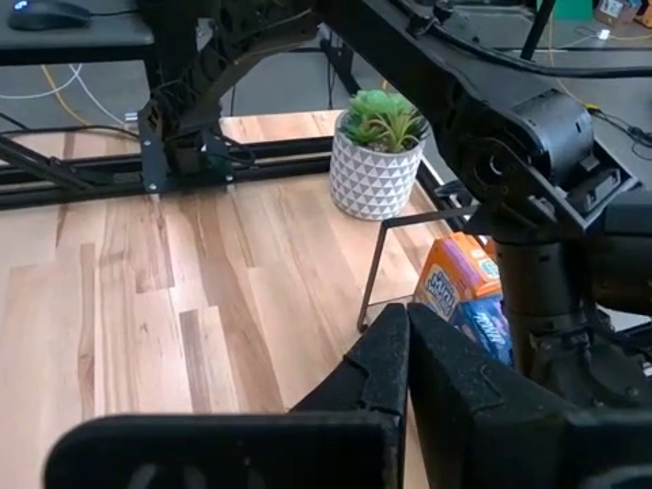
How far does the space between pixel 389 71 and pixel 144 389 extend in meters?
0.397

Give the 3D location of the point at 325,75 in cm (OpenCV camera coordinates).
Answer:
(0.3, -108.6, 284.7)

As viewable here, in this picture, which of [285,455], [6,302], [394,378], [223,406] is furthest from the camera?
[6,302]

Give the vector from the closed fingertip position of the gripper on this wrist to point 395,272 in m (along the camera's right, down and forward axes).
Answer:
(0.079, 0.020, 0.510)

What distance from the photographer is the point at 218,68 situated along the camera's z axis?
0.465m

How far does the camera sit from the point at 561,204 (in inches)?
8.63

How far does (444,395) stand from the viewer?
69 mm

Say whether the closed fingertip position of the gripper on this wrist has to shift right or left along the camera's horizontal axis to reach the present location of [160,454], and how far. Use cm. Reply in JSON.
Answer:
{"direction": "left", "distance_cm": 3.4}

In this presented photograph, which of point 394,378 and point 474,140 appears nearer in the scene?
point 394,378

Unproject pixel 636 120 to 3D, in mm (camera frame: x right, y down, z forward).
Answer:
(2145, -862, 2843)

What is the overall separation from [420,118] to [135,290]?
432 mm

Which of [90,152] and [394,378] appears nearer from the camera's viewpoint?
[394,378]

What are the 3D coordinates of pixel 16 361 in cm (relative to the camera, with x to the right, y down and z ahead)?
(-32.0, 12.2, 48.6)

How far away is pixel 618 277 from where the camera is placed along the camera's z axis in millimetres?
218

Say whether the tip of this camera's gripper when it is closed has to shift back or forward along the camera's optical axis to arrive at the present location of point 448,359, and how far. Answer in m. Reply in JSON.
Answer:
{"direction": "back", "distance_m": 0.035}

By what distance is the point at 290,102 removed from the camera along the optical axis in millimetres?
2564

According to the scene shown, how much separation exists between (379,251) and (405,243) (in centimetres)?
22.2

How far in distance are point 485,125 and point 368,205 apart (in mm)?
419

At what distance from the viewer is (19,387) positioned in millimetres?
467

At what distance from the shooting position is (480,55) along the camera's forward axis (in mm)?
269

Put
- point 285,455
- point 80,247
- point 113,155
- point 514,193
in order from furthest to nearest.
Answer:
point 113,155 → point 80,247 → point 514,193 → point 285,455

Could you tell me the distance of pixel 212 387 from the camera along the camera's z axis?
0.483m

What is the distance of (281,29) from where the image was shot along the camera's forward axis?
364 millimetres

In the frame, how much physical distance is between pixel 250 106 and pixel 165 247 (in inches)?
80.03

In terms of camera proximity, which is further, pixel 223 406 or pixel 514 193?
pixel 223 406

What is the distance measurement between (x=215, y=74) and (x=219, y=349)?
302 millimetres

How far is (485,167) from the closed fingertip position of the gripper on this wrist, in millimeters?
165
